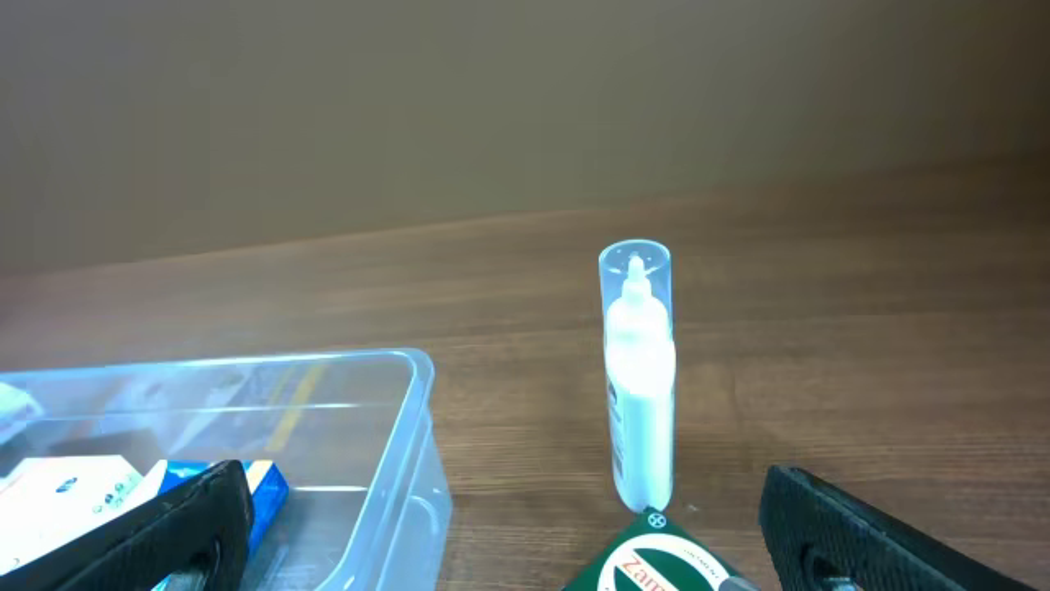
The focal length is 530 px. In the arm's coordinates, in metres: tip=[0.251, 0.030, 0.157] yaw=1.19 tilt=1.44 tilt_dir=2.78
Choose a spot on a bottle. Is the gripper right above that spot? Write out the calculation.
Bottle: pixel (635, 260)
Spot straight below the gripper: below the image
Offset right in the image ≈ 0.042 m
Offset up in the image ≈ 0.124 m
Image right, in the arm's axes = (cos(yaw), sin(yaw)) = (cos(1.19), sin(1.19)) = (0.372, 0.928)
Image up, in the arm's axes = (-sin(yaw), cos(yaw)) = (-0.928, 0.372)
Move = offset right · image right + offset up · image up = 0.042 · (0.372, 0.928) + 0.124 · (-0.928, 0.372) = (-0.099, 0.085) m
Target = tip + move = (0.251, 0.030) + (-0.099, 0.085) = (0.152, 0.115) m
Length of the move = √((-0.099)² + 0.085²) = 0.130 m
Lined up (within 0.02 m)? 0.130 ≥ 0.02, so no
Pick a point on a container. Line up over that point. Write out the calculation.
Container: pixel (322, 412)
Spot straight below the gripper: below the image
Offset right in the image ≈ -0.130 m
Offset up in the image ≈ 0.154 m
Image right, in the arm's axes = (cos(yaw), sin(yaw)) = (cos(1.19), sin(1.19)) = (0.372, 0.928)
Image up, in the arm's axes = (-sin(yaw), cos(yaw)) = (-0.928, 0.372)
Move = offset right · image right + offset up · image up = -0.130 · (0.372, 0.928) + 0.154 · (-0.928, 0.372) = (-0.191, -0.063) m
Target = tip + move = (0.251, 0.030) + (-0.191, -0.063) = (0.060, -0.033) m
Length of the move = √((-0.191)² + (-0.063)²) = 0.201 m
Lined up before the move (within 0.02 m)? 0.201 ≥ 0.02, so no
